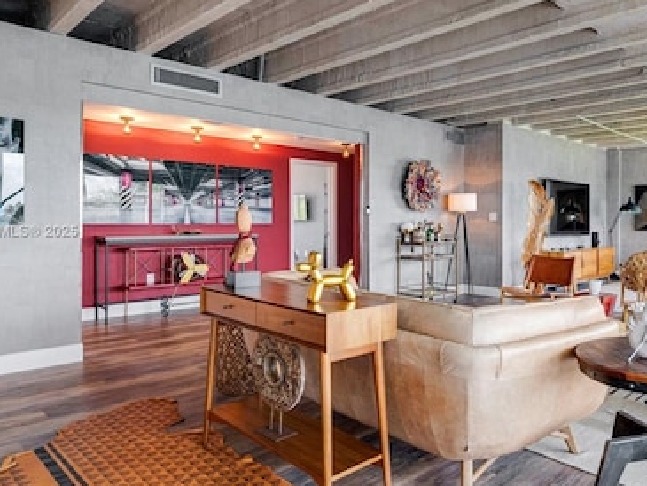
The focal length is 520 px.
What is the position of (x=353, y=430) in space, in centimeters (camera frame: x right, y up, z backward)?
(18, -103, -293)

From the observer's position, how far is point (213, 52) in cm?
509

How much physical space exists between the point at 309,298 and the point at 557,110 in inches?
223

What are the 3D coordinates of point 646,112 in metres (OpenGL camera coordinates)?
(4.38, 1.78, -6.41)

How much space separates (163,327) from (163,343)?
804 millimetres

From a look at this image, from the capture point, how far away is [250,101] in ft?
18.1

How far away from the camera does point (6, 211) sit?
14.5 ft

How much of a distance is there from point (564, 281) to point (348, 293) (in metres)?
3.56

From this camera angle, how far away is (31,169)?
4482 millimetres

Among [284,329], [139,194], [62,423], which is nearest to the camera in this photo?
[284,329]

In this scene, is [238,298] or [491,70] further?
[491,70]

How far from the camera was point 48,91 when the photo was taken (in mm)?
4517

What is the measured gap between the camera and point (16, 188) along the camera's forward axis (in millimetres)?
4441

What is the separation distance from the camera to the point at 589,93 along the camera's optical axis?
5.64m

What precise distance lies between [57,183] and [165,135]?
98.4 inches

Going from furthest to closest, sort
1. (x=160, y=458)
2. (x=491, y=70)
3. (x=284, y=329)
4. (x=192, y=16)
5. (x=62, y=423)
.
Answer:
(x=491, y=70)
(x=192, y=16)
(x=62, y=423)
(x=160, y=458)
(x=284, y=329)

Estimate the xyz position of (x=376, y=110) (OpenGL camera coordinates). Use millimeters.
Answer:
(715, 1708, -6687)

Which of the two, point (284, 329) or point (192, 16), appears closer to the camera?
point (284, 329)

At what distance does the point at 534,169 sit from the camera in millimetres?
7937

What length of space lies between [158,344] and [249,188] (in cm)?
300

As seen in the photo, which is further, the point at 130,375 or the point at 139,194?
the point at 139,194

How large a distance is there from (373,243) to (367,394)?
14.6ft

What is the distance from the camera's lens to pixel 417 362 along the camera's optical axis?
6.98ft
